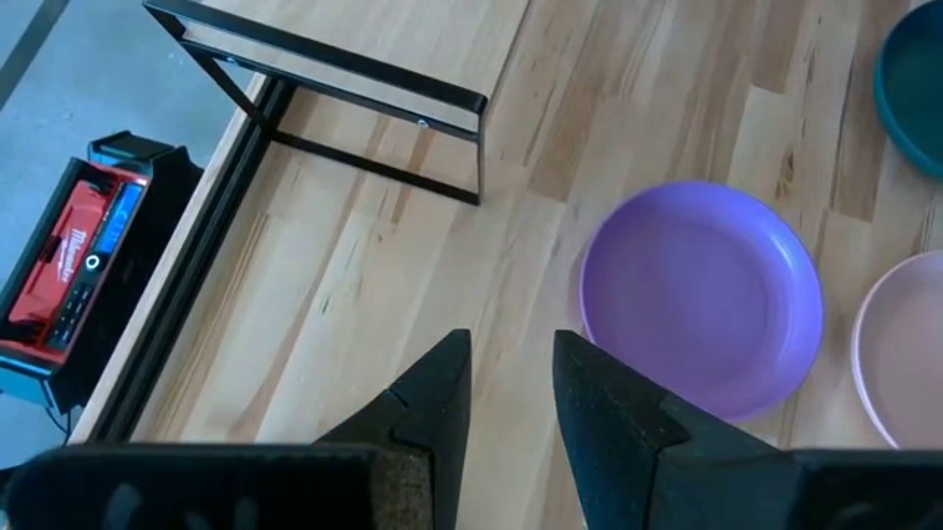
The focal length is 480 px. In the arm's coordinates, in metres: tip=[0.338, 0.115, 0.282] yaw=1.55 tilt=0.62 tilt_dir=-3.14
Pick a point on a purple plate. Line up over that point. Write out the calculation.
Purple plate: at (700, 318)
Spot straight below the gripper: (496, 388)
Error right in the picture ≈ 0.175 m
Error up in the picture ≈ 0.056 m
Picture right, in the arm's axes = (cos(yaw), sin(yaw)) = (cos(1.55), sin(1.55)) = (0.021, 1.000)
Picture up, in the arm's axes = (-sin(yaw), cos(yaw)) = (-1.000, 0.021)
Move = error right · picture right + error up · picture up = 0.175 · (0.021, 1.000) + 0.056 · (-1.000, 0.021) = (-0.052, 0.176) m
Target = tip + move = (0.338, 0.115) + (-0.052, 0.176) = (0.286, 0.291) m
Length of the move = √((-0.052)² + 0.176²) = 0.184 m
Lined up to begin with (within 0.02 m)? 0.184 ≥ 0.02, so no
